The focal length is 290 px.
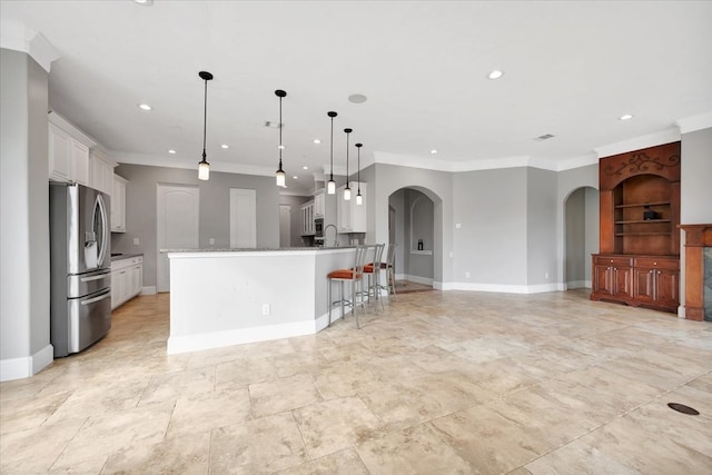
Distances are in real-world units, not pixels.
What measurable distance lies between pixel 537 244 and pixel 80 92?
832 cm

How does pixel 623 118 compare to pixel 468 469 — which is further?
pixel 623 118

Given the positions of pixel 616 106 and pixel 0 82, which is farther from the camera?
pixel 616 106

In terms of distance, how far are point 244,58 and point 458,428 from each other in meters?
3.66

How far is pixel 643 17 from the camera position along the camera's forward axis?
2.40m

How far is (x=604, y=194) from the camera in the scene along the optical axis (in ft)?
19.0

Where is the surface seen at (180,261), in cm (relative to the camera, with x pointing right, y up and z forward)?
(-187, -26, 312)

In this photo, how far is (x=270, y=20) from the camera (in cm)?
244

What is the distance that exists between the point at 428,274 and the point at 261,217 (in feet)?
15.3

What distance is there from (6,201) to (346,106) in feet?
11.7

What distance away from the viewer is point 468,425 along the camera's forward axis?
1873mm

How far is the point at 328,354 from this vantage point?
3.06m

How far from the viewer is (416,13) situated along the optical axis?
2365 mm

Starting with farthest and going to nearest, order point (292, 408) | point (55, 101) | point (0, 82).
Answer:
point (55, 101)
point (0, 82)
point (292, 408)

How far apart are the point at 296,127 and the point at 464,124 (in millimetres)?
2688

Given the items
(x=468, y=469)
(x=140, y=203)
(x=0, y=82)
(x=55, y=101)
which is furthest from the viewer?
(x=140, y=203)

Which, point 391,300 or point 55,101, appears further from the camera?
point 391,300

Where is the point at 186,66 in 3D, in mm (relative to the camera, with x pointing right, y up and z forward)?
(-1781, 1798, 3074)

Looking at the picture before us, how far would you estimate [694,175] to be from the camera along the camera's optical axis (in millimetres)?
4387

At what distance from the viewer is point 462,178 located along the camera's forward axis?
696cm

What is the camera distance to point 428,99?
12.6 ft

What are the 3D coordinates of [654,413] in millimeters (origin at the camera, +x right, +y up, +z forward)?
(2050, -1206, 2010)

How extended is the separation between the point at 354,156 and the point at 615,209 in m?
5.33
